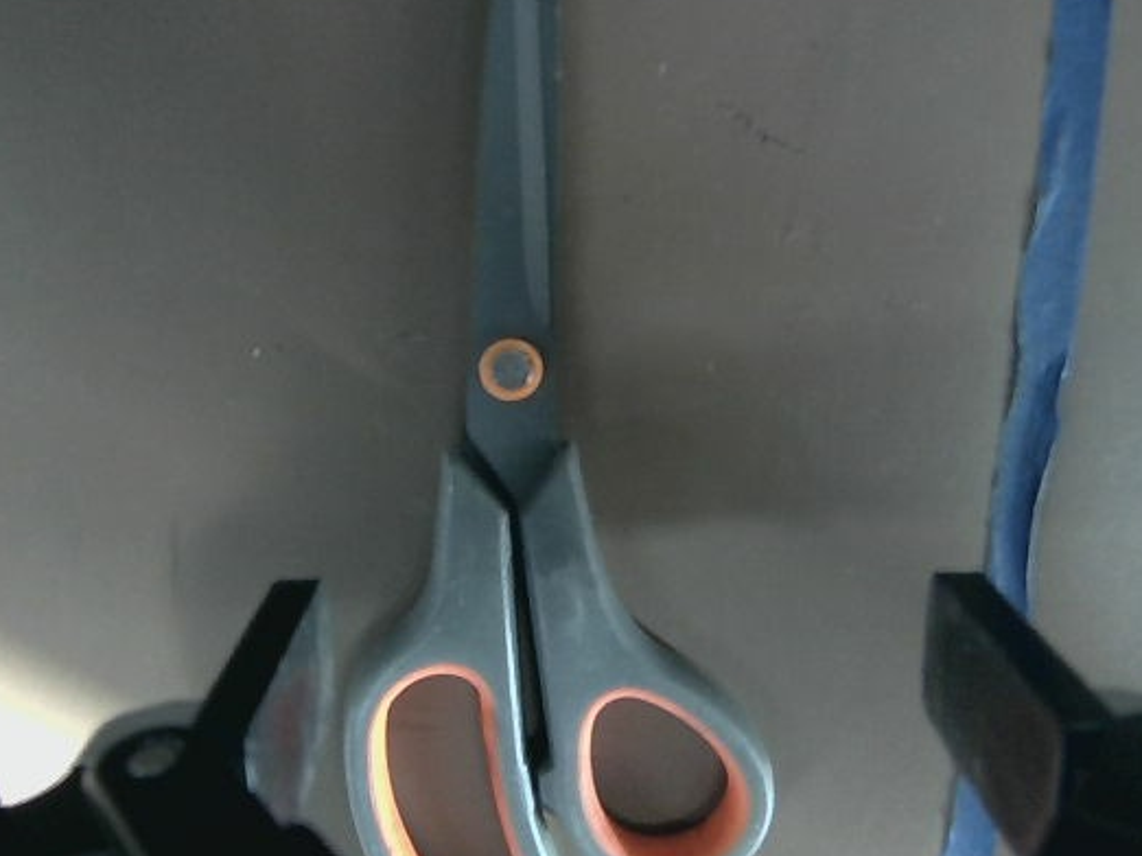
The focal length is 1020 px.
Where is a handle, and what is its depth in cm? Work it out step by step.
Pixel: (456, 631)
Opposite edges: (348, 689), (517, 664)
Size in pixels = √((517 − 348)² + (689 − 664)²) = 171 px
Real size ≈ 3.2 cm
Depth = focal length × real size ÷ size in pixels = 1020 × 3.2 ÷ 171 = 19.1 cm
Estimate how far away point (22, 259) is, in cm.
17.1
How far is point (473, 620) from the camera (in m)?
0.18
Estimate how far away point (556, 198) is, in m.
0.17
